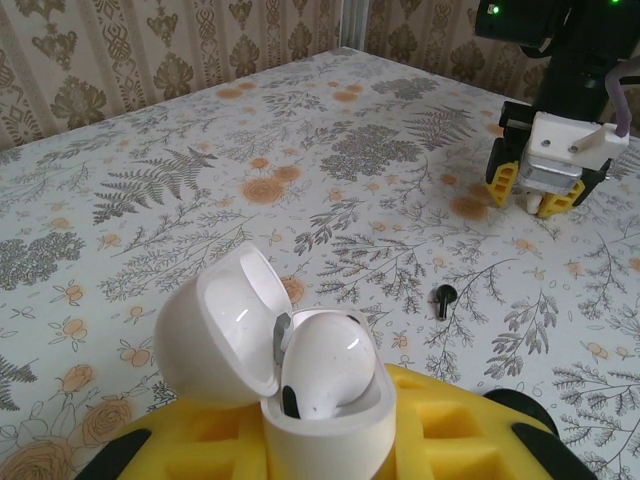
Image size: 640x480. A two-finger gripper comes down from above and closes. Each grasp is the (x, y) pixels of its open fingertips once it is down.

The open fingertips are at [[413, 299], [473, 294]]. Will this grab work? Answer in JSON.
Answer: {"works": true}

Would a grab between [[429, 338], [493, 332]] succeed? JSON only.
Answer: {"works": false, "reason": "misses"}

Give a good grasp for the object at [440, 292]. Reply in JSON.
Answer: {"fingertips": [[419, 283], [469, 321]]}

